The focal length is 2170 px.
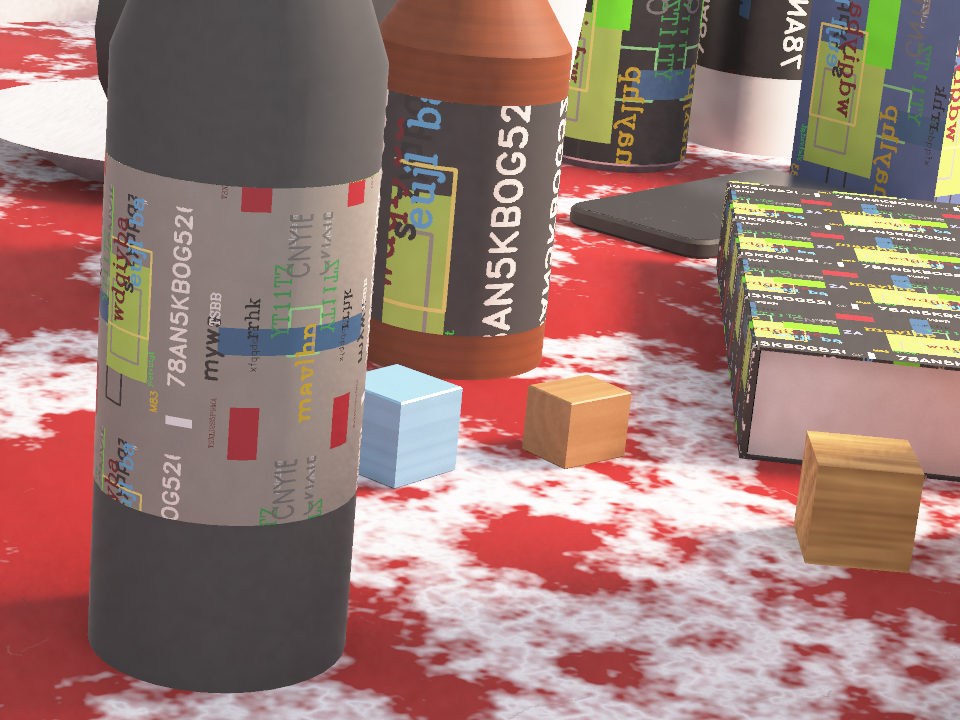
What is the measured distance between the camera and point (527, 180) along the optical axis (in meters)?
0.70

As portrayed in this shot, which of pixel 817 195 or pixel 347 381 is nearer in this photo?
pixel 347 381

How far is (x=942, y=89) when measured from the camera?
98.0 centimetres

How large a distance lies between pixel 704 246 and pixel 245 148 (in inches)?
18.44

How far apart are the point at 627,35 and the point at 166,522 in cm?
59.6

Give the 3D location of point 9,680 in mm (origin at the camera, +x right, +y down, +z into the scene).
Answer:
(-104, 71, 477)

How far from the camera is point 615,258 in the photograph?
0.88 meters

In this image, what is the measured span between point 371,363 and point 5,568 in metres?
0.21

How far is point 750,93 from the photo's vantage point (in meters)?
1.10

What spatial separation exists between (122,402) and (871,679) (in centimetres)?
19.0

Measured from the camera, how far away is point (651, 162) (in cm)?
104.1

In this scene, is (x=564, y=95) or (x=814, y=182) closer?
(x=564, y=95)

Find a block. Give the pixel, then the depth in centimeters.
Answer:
[858,501], 57.8 centimeters

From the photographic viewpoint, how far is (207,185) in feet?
1.46

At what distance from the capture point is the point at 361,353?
0.48m

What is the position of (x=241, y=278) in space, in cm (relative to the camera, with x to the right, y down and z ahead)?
(-5.0, -1.7, 45.1)

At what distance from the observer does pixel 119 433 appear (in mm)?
471

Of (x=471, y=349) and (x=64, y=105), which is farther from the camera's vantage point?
(x=64, y=105)
